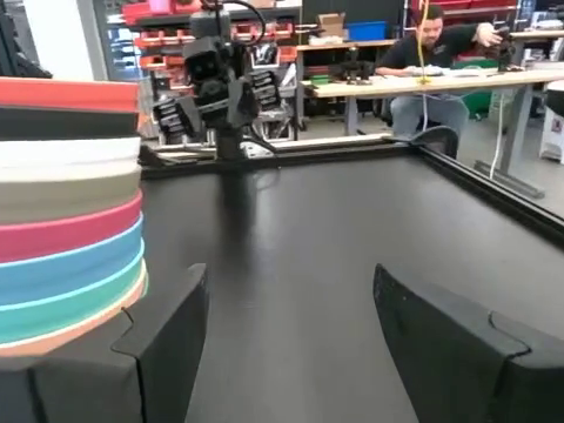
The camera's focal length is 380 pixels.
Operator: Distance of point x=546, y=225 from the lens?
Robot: 46.4 cm.
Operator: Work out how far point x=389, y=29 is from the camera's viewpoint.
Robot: 439.1 cm.
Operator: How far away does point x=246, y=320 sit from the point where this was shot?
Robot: 33.8 cm.
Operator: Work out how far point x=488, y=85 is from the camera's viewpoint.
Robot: 240.2 cm.
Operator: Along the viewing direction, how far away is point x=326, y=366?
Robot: 29.0 cm.
